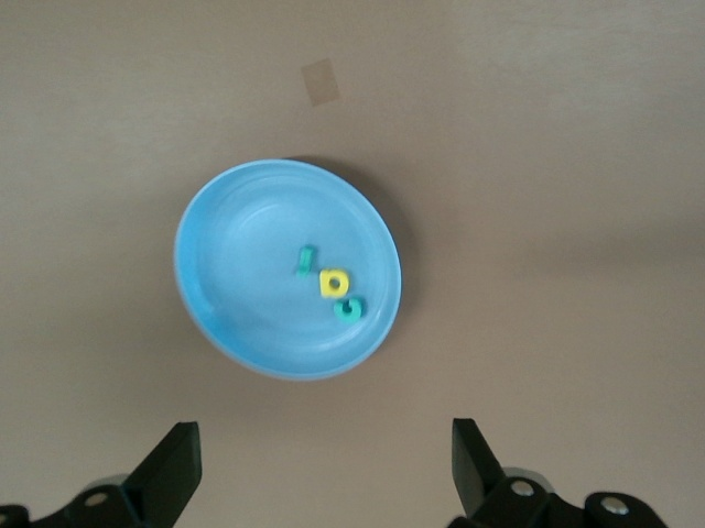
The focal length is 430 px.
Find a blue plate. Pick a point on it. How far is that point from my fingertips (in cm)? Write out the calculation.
Where the fingertips would meet: pixel (329, 429), depth ≈ 16.4 cm
Blue plate: pixel (246, 228), depth ≈ 37.0 cm
Forward = object depth − fingertip depth = 37.0 − 16.4 = 20.6 cm
Right of the fingertips ≈ -8.5 cm
Down from the fingertips ≈ -9.7 cm
Total distance = √(forward² + right² + down²) = √(20.6² + (-8.5)² + (-9.7)²) = 24.3 cm
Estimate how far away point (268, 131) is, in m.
0.340
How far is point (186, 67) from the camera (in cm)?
33.2
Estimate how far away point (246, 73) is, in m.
0.327
